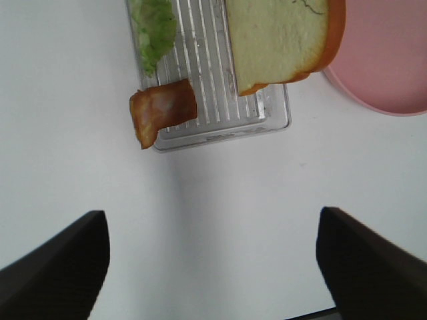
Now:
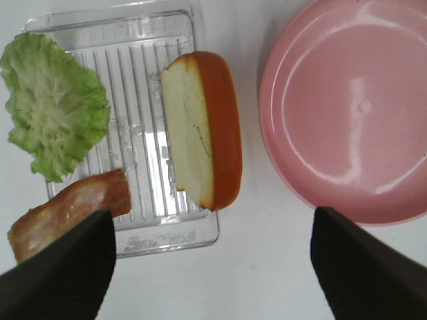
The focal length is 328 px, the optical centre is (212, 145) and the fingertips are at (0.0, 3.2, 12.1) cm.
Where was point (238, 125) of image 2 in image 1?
out of view
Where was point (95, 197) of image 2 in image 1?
[165, 105]
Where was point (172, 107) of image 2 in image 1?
[244, 10]
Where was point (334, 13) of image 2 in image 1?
out of view
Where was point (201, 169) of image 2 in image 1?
[302, 37]
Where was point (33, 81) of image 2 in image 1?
out of view
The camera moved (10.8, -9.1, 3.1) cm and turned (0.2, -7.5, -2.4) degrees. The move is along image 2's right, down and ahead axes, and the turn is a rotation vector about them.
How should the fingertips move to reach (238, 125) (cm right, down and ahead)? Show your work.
In image 1: out of view, so can't triangulate
Estimated depth ~ 18.3 cm
Right of the camera = (x - centre x) * depth / focal length = (238 - 212) * 18.3 / 328 = 1.5 cm
Down from the camera = (y - centre y) * depth / focal length = (125 - 145) * 18.3 / 328 = -1.1 cm
Offset = (right, down, depth) - fingertips = (1.5, -1.1, 18.3) - (0.0, 3.2, 12.1) = (1.5, -4.3, 6.2) cm
Is that point where the fingertips would close? no
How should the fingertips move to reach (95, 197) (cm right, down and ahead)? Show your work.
In image 1: (165, 105)
Lens distortion: small
Without the rotation = (165, 105) rotated by (-0.2, 7.5, 2.4) degrees = (210, 106)
Disparity in x = 210 - 95 = 115 px
Pixels from centre = 210 - 212 = -2 px
Depth = (focal length * move right - pixels from centre * move ahead) / disparity = (328 * 10.8 - (-2) * 3.1) / 115 = (3542.4 - (-6.2)) / 115 = 3548.6 / 115 = 30.9 cm
Right of the camera = (x - centre x) * depth / focal length = (95 - 212) * 30.9 / 328 = -11.0 cm
Down from the camera = (y - centre y) * depth / focal length = (197 - 145) * 30.9 / 328 = 4.9 cm
Offset = (right, down, depth) - fingertips = (-11.0, 4.9, 30.9) - (0.0, 3.2, 12.1) = (-11.0, 1.7, 18.8) cm
Is that point where the fingertips would close? no
